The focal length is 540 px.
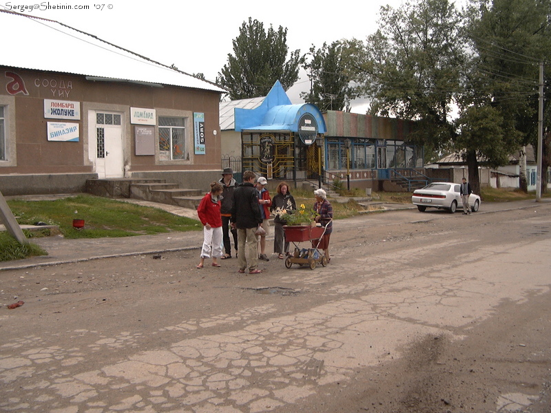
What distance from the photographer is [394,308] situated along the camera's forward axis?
747 cm

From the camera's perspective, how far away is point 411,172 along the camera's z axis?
132ft

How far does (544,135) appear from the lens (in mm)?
42656

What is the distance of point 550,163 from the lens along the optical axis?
45594mm

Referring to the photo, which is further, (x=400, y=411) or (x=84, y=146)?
(x=84, y=146)

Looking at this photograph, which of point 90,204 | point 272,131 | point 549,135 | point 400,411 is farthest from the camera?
point 549,135

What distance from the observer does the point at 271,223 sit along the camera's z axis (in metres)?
18.9

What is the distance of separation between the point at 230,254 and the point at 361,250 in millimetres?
3223

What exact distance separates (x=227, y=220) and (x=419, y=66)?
27.2 metres

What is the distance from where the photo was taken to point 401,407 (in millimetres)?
4453

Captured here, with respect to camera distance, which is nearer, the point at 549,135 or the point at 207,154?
the point at 207,154

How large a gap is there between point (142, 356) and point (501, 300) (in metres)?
5.28

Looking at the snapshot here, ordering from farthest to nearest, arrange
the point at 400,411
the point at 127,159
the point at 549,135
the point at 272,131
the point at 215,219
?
the point at 549,135, the point at 272,131, the point at 127,159, the point at 215,219, the point at 400,411

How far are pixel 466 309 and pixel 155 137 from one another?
56.9 ft

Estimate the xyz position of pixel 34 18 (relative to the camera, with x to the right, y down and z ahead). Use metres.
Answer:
(-10.33, -8.08, 23.09)

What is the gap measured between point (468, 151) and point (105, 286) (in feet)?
101

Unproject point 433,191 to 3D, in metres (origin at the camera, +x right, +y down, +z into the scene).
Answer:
(7.42, -0.73, 25.27)

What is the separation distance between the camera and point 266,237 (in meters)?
15.9

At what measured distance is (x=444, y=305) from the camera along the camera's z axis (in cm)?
759

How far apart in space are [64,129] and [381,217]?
12.9 m

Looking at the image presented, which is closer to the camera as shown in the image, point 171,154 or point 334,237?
point 334,237

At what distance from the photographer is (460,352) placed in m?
5.72

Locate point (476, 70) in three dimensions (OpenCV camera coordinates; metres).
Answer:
(13.07, -8.85, 35.03)
